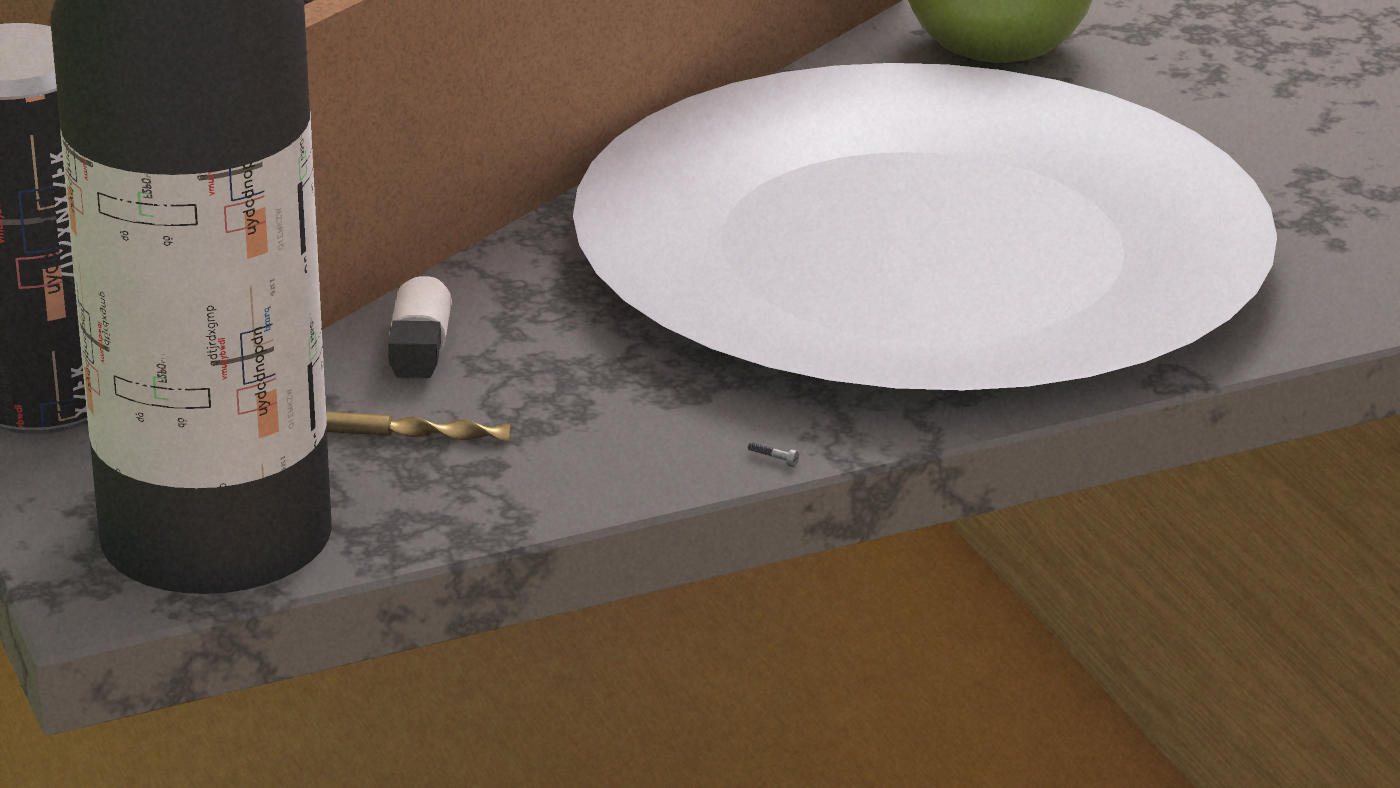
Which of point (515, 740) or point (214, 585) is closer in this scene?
point (214, 585)

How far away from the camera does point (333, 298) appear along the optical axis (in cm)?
123.5

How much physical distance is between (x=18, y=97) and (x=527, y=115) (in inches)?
9.75

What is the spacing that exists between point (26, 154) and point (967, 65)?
46.7 centimetres

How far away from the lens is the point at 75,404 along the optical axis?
1.166 m

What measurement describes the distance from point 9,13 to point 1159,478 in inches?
46.58

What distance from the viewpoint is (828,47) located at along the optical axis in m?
1.450

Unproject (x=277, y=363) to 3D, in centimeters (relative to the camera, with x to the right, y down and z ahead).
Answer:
(-13.1, -0.9, 105.8)

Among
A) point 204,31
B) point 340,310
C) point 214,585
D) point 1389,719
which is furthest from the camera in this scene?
point 1389,719

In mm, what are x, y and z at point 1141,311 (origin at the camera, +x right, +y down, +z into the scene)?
(160, -30, 1232)

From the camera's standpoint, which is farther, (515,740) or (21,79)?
(515,740)

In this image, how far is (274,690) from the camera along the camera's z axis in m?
2.413

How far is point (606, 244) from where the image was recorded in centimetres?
126.2

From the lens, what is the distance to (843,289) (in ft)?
4.126

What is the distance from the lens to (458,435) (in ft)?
3.832

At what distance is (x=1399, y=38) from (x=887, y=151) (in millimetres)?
257

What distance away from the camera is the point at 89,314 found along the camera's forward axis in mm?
1054
